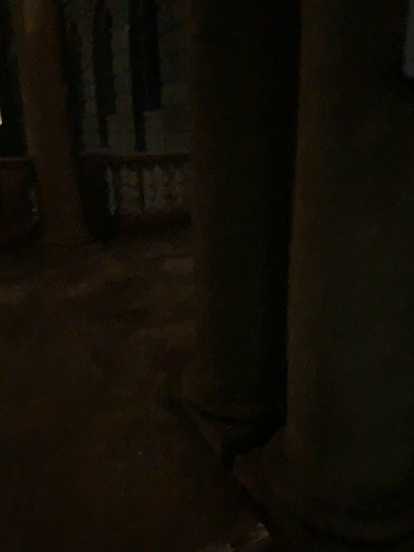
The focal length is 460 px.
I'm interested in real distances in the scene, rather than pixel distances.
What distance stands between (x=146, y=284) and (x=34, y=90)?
7.45 ft

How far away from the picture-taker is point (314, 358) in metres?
1.32

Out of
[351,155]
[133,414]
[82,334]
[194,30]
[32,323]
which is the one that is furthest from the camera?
[32,323]

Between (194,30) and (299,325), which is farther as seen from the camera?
(194,30)

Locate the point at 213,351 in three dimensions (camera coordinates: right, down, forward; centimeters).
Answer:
(3, 34, 193)

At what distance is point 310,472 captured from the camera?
1428 millimetres

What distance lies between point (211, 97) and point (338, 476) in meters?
1.33

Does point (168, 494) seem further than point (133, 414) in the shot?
No

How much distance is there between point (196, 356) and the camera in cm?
202

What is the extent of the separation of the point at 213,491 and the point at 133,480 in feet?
1.04

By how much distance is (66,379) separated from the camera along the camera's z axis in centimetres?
253

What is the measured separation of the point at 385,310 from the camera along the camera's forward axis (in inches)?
47.6

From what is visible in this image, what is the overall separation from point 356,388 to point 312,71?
856 millimetres

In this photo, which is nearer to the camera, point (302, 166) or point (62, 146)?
point (302, 166)

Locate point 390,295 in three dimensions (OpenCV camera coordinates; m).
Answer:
(0.48, 0.07, 1.19)

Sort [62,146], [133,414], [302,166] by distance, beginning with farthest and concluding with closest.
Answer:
[62,146] > [133,414] > [302,166]

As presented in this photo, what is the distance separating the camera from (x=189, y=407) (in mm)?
2049

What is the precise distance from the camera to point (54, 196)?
15.9ft

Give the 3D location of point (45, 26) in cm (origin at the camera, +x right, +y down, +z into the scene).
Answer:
(-155, -236, 441)

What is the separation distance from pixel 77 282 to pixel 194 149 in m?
2.77

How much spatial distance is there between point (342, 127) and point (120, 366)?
6.47ft

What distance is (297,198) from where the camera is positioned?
127cm

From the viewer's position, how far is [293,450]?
1487 millimetres
